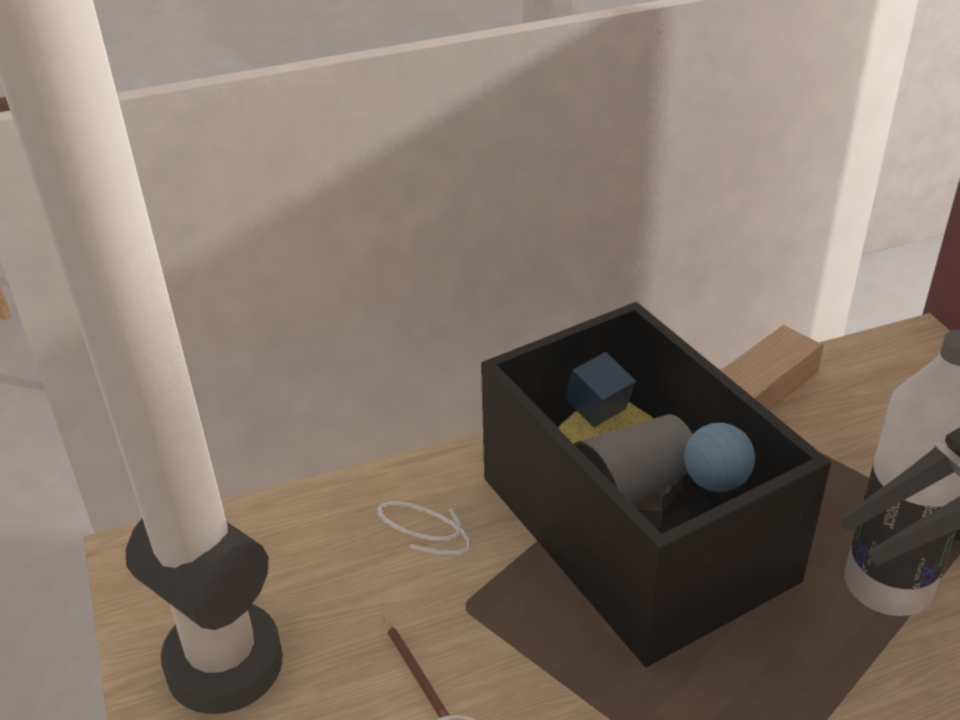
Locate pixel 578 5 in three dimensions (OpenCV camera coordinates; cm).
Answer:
(39.6, -142.7, 461.1)

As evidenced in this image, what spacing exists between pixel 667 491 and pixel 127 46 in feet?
12.380

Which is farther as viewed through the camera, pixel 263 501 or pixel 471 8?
pixel 471 8

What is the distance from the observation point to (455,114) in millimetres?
1294

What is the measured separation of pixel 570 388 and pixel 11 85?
67.9cm

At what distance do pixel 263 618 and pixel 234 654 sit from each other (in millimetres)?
59

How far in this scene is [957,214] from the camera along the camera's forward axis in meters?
1.424

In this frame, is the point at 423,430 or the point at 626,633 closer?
the point at 626,633

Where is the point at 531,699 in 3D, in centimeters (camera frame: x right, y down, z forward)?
(4.8, 31.7, 107.1)

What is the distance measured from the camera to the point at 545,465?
1.135 metres

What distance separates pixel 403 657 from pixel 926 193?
250.9 cm

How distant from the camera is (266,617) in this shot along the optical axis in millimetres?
1108

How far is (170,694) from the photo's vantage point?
3.556 ft

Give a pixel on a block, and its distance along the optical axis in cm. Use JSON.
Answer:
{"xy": [599, 389], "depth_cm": 118.8}

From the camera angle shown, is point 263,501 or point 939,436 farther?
point 263,501

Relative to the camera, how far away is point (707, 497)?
125.4cm

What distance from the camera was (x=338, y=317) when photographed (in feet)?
4.607

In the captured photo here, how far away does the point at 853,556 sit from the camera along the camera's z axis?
3.744ft
